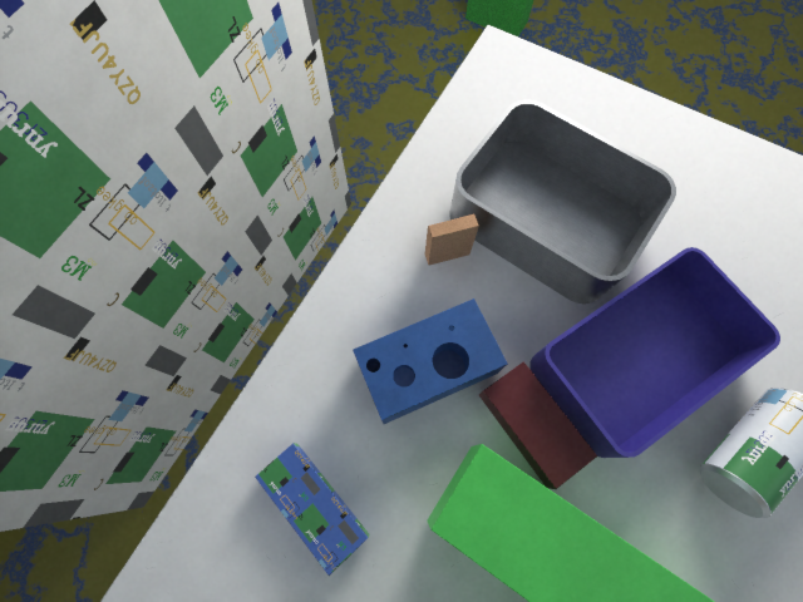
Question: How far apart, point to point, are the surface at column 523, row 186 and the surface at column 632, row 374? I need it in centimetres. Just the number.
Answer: 26.4

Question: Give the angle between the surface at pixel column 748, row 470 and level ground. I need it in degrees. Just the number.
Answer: 26

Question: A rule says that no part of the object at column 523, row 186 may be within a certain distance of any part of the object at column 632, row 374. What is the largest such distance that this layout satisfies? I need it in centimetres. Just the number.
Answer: 1.1

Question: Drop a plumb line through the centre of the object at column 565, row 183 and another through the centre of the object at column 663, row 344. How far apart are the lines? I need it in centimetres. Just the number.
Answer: 20.0

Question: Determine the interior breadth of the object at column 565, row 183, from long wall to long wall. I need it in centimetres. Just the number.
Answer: 15.0

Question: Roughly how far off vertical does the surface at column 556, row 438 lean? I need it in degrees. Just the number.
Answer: 90

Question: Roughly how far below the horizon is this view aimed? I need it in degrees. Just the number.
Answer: 71

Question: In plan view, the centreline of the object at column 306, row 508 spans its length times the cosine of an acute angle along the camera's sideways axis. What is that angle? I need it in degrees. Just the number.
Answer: 48

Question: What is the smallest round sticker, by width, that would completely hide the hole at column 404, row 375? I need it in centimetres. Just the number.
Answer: 2.3

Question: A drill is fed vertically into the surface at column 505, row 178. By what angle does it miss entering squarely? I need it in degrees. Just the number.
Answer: 0

